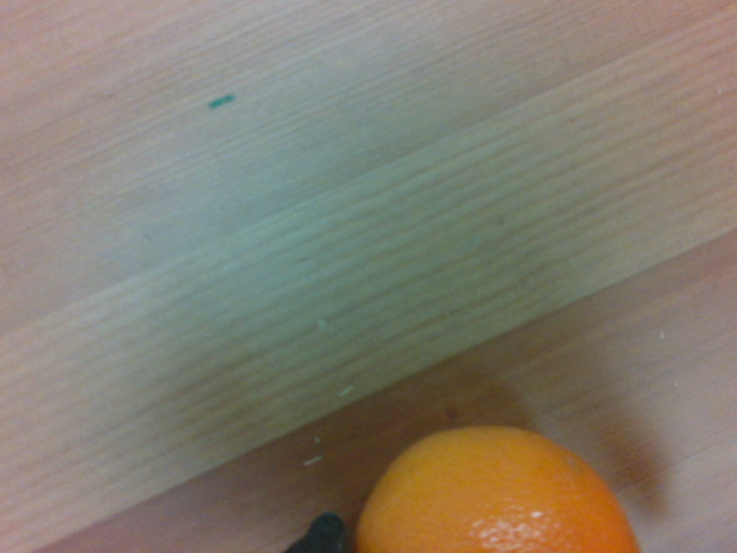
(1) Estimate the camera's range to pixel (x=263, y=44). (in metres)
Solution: 0.122 m.
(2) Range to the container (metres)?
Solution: No container in view.
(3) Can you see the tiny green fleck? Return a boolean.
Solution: True
